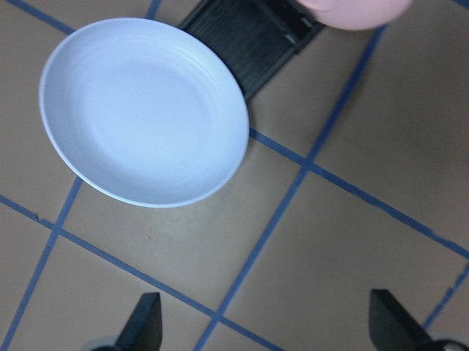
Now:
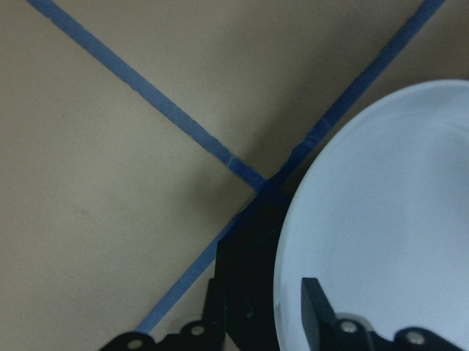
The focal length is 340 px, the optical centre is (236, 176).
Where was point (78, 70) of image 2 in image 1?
[26, 22]
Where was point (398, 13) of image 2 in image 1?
out of view
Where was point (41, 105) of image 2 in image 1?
[12, 44]
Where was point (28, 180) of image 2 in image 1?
[13, 86]
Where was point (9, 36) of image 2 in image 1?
out of view
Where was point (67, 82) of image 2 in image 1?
[23, 30]
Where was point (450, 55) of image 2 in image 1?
out of view
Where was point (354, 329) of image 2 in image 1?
on the gripper
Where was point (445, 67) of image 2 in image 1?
out of view
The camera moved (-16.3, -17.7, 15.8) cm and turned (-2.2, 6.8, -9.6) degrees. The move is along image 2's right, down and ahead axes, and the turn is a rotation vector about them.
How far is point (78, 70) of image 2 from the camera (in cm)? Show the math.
Same point in image 1: (26, 22)
Lens distortion: small
Corrected for the turn = (26, 22) rotated by (2.2, -6.8, 9.6) degrees = (-6, -48)
Parallax in y = -48 - 70 = -118 px
Pixels from centre = -48 - 176 = -224 px
Depth = (focal length · move down - pixels from centre · move ahead) / parallax = (340 · (-17.7) - (-224) · 15.8) / (-118) = (-6018 - (-3539.2)) / (-118) = -2478.8 / (-118) = 21.0 cm
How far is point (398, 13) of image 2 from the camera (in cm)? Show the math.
Same point in image 1: out of view, so can't triangulate
Depth ≈ 20.1 cm
